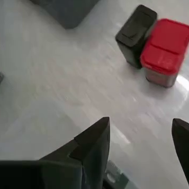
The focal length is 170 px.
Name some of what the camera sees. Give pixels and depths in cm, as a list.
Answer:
- black box (134, 31): 21.0 cm
- red container (167, 49): 19.2 cm

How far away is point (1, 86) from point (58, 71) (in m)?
0.130

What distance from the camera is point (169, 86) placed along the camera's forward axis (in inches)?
9.76

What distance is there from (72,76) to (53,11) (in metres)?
0.110

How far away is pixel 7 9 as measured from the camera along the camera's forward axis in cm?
43.2

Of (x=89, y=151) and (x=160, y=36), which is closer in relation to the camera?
(x=89, y=151)

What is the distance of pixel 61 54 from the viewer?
1.156 ft

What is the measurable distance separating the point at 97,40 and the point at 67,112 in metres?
0.144

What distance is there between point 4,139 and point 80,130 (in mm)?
155

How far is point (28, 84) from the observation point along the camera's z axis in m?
0.367

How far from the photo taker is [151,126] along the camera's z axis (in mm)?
262

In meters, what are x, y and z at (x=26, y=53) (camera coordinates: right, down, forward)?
(-0.137, -0.084, 0.385)

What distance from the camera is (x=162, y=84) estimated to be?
0.250 metres

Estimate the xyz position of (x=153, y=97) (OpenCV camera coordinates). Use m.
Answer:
(0.096, 0.004, 0.269)

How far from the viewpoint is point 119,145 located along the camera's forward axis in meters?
0.277

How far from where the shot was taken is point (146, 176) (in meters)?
0.252

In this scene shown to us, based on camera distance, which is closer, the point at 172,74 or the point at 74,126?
the point at 172,74

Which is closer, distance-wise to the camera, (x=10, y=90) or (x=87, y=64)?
(x=87, y=64)
